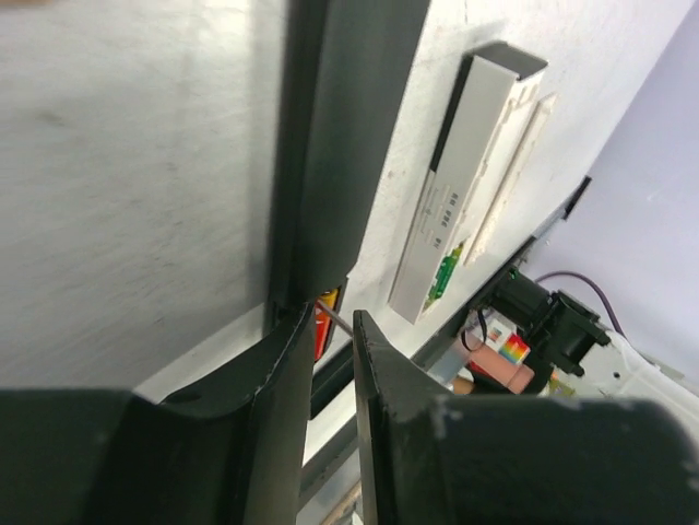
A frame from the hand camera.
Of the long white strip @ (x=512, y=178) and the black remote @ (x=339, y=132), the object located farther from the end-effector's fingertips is the long white strip.
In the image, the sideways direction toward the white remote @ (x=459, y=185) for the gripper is right.
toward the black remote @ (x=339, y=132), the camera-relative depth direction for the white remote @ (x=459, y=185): closer
